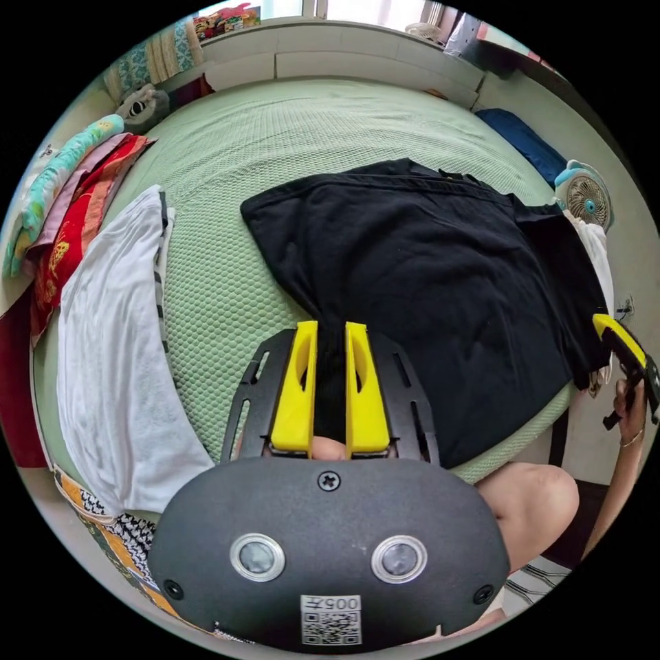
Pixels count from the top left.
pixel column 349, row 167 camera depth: 8.8 inches
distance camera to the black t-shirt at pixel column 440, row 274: 7.9 inches
